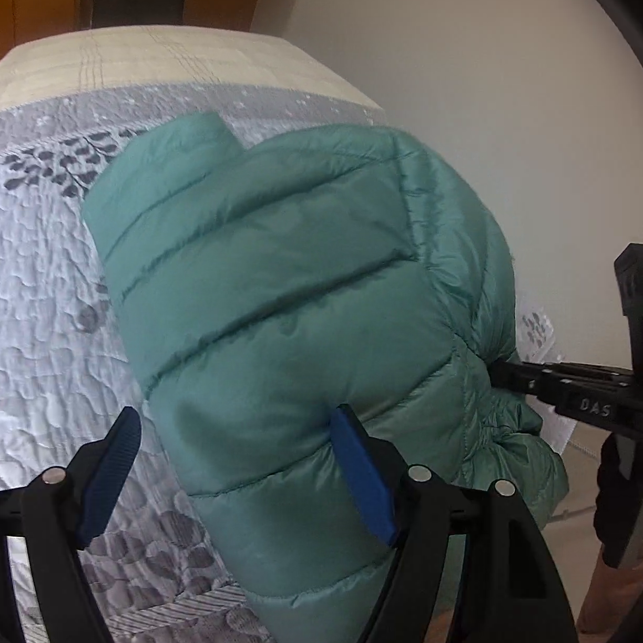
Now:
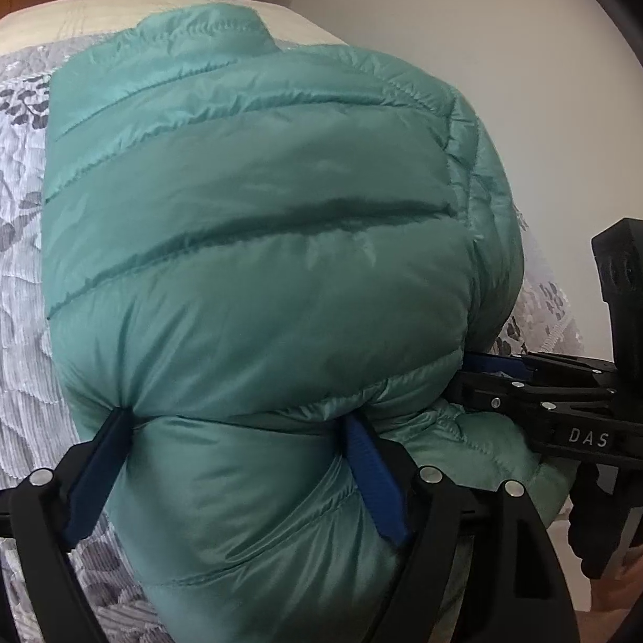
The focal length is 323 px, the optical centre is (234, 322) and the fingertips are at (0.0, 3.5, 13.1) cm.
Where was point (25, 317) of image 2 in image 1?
[125, 390]
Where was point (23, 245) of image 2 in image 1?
[110, 329]
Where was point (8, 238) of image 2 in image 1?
[93, 320]
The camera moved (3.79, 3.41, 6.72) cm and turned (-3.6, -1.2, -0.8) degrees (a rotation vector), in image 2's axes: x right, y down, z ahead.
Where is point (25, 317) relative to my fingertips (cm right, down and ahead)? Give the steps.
Match in image 1: (125, 390)
Lens distortion: too large to triangulate
Estimated depth ≈ 14.0 cm
Right of the camera ≈ -10.7 cm
Down from the camera ≈ -0.3 cm
Offset = (right, down, depth) − fingertips = (-10.7, -0.3, 14.0) − (0.0, 3.5, 13.1) = (-10.7, -3.8, 0.9) cm
Is that point where the fingertips would close? no
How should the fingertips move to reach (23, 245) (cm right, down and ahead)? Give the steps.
Match in image 1: (110, 329)
Lens distortion: too large to triangulate
Estimated depth ≈ 15.5 cm
Right of the camera ≈ -12.3 cm
Down from the camera ≈ -4.5 cm
Offset = (right, down, depth) − fingertips = (-12.3, -4.5, 15.5) − (0.0, 3.5, 13.1) = (-12.3, -8.0, 2.4) cm
Is that point where the fingertips would close? no
